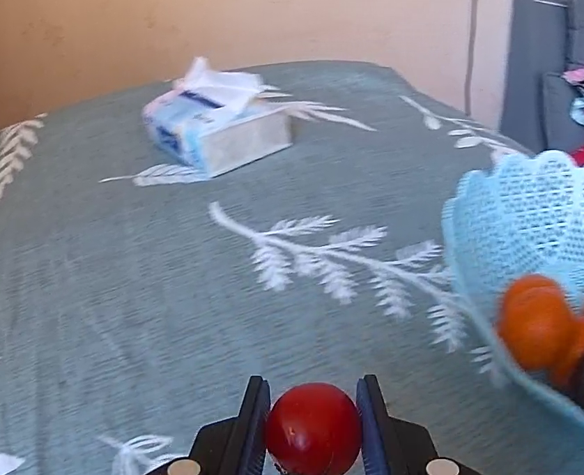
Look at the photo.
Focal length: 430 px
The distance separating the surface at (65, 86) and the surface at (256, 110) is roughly 877 millimeters.
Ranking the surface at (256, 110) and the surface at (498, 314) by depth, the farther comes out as the surface at (256, 110).
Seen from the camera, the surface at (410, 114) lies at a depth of 465 millimeters.
